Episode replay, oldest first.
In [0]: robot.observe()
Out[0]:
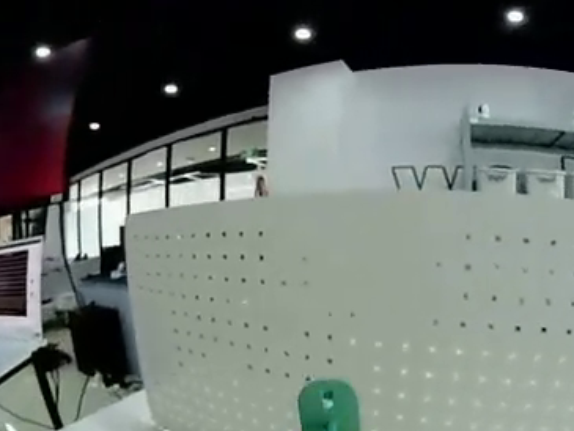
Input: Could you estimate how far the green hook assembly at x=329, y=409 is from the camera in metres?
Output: 0.11
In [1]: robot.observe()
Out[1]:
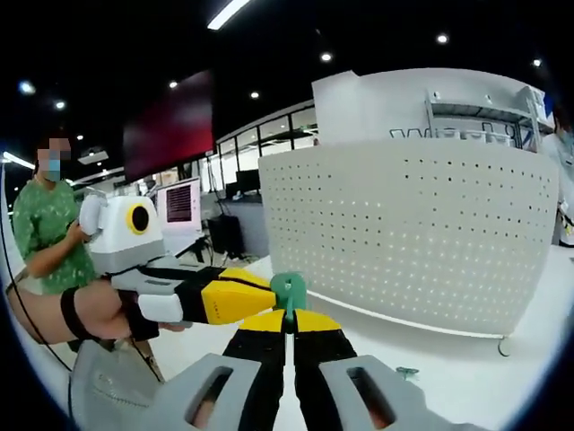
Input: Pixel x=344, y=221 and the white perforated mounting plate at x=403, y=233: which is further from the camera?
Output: pixel x=344, y=221
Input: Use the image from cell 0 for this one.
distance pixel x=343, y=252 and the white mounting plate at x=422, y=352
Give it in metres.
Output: 0.12
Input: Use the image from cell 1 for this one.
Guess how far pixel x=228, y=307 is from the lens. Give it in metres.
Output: 0.11
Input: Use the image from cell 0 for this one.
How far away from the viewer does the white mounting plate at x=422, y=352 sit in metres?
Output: 0.26
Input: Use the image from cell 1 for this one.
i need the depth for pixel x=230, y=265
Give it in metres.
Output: 2.38
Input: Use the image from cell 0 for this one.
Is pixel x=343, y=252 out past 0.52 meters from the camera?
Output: No.
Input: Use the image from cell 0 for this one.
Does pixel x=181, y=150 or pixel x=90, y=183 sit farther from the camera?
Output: pixel x=90, y=183
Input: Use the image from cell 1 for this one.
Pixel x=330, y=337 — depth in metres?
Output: 0.07
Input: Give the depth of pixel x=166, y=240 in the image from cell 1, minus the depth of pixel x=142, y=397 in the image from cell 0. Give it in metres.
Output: 0.10
